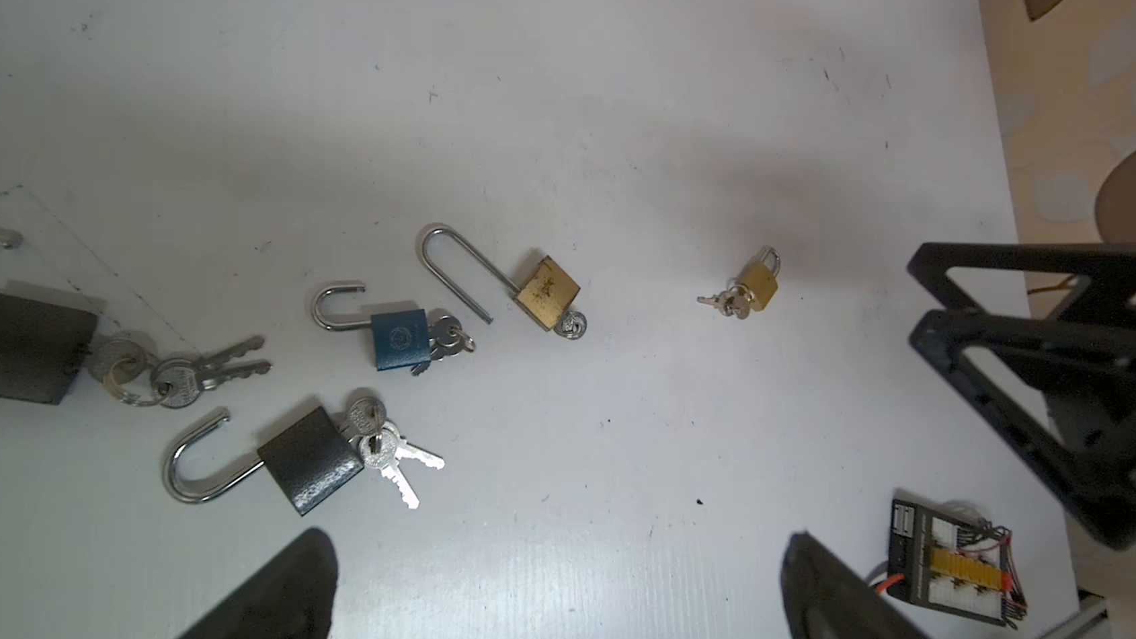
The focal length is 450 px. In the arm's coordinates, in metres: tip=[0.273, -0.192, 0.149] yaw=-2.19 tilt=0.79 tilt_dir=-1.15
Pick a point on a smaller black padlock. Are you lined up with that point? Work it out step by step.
Smaller black padlock: at (311, 459)
Spot straight below the gripper: (421, 471)
Error right in the picture ≈ -0.047 m
Error up in the picture ≈ 0.009 m
Picture right, in the arm's axes = (cos(yaw), sin(yaw)) = (cos(-2.19), sin(-2.19)) = (-0.580, -0.814)
Picture up, in the arm's axes = (-sin(yaw), cos(yaw)) = (0.814, -0.580)
Move = error right × picture right + error up × picture up = -0.047 × (-0.580, -0.814) + 0.009 × (0.814, -0.580) = (0.035, 0.033) m
New position = tip + move = (0.273, -0.192) + (0.035, 0.033) = (0.308, -0.159) m
Length of the move = √(0.035² + 0.033²) = 0.048 m
Lined up (within 0.02 m)? 0.048 ≥ 0.02, so no
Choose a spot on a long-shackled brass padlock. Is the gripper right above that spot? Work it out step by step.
Long-shackled brass padlock: at (548, 291)
Spot straight below the gripper: (421, 471)
Error right in the picture ≈ 0.059 m
Error up in the picture ≈ 0.085 m
Picture right, in the arm's axes = (cos(yaw), sin(yaw)) = (cos(-2.19), sin(-2.19)) = (-0.580, -0.814)
Picture up, in the arm's axes = (-sin(yaw), cos(yaw)) = (0.814, -0.580)
Move = error right × picture right + error up × picture up = 0.059 × (-0.580, -0.814) + 0.085 × (0.814, -0.580) = (0.035, -0.097) m
New position = tip + move = (0.273, -0.192) + (0.035, -0.097) = (0.308, -0.289) m
Length of the move = √(0.035² + (-0.097)²) = 0.103 m
Lined up (within 0.02 m)? 0.103 ≥ 0.02, so no
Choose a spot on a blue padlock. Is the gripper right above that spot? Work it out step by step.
Blue padlock: at (398, 338)
Spot straight below the gripper: (421, 471)
Error right in the picture ≈ -0.015 m
Error up in the picture ≈ 0.058 m
Picture right, in the arm's axes = (cos(yaw), sin(yaw)) = (cos(-2.19), sin(-2.19)) = (-0.580, -0.814)
Picture up, in the arm's axes = (-sin(yaw), cos(yaw)) = (0.814, -0.580)
Move = error right × picture right + error up × picture up = -0.015 × (-0.580, -0.814) + 0.058 × (0.814, -0.580) = (0.056, -0.021) m
New position = tip + move = (0.273, -0.192) + (0.056, -0.021) = (0.329, -0.213) m
Length of the move = √(0.056² + (-0.021)²) = 0.060 m
Lined up (within 0.02 m)? 0.060 ≥ 0.02, so no
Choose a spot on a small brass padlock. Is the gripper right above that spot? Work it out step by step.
Small brass padlock: at (758, 282)
Spot straight below the gripper: (421, 471)
Error right in the picture ≈ 0.218 m
Error up in the picture ≈ 0.105 m
Picture right, in the arm's axes = (cos(yaw), sin(yaw)) = (cos(-2.19), sin(-2.19)) = (-0.580, -0.814)
Picture up, in the arm's axes = (-sin(yaw), cos(yaw)) = (0.814, -0.580)
Move = error right × picture right + error up × picture up = 0.218 × (-0.580, -0.814) + 0.105 × (0.814, -0.580) = (-0.041, -0.238) m
New position = tip + move = (0.273, -0.192) + (-0.041, -0.238) = (0.232, -0.430) m
Length of the move = √((-0.041)² + (-0.238)²) = 0.242 m
Lined up (within 0.02 m)? 0.242 ≥ 0.02, so no
